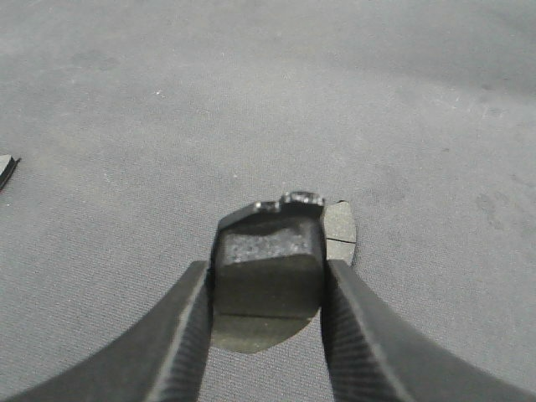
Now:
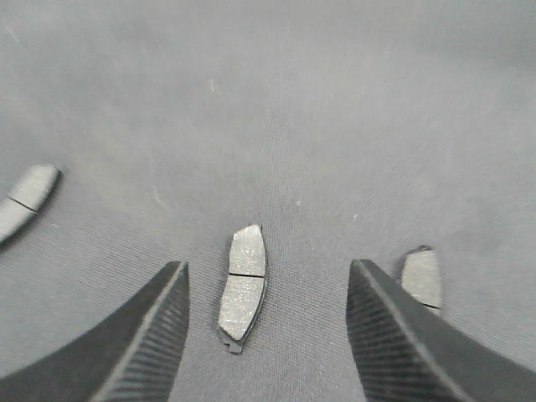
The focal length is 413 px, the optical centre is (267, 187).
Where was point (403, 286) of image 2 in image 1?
[324, 228]
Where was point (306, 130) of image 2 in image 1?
[241, 123]
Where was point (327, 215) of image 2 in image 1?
[260, 184]
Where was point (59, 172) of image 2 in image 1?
[14, 161]
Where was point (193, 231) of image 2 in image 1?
[140, 202]
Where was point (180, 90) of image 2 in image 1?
[128, 96]
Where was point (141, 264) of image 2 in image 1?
[90, 230]
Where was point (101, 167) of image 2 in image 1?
[54, 157]
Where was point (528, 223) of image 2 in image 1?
[425, 181]
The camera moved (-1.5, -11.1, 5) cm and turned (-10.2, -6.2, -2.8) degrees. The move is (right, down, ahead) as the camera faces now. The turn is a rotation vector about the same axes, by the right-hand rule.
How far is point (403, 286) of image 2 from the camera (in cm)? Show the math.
In image 1: (324, 228)
Lens distortion: small
Corrected for the turn = (324, 228) rotated by (10.2, 6.2, 2.8) degrees = (370, 158)
Parallax in y = 158 − 286 = -128 px
Pixels from centre = 158 − 187 = -29 px
Depth = (focal length × move down − pixels from centre × move ahead) ÷ parallax = (413 × (-11.1) − (-29) × 5) ÷ (-128) = (-4584.3 − (-145)) ÷ (-128) = -4439.3 ÷ (-128) = 34.7 cm
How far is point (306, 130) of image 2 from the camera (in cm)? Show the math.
In image 1: (241, 123)
Lens distortion: small
Corrected for the turn = (241, 123) rotated by (10.2, 6.2, 2.8) degrees = (291, 45)
Parallax in y = 45 − 130 = -85 px
Pixels from centre = 45 − 187 = -142 px
Depth = (focal length × move down − pixels from centre × move ahead) ÷ parallax = (413 × (-11.1) − (-142) × 5) ÷ (-85) = (-4584.3 − (-710)) ÷ (-85) = -3874.3 ÷ (-85) = 45.6 cm
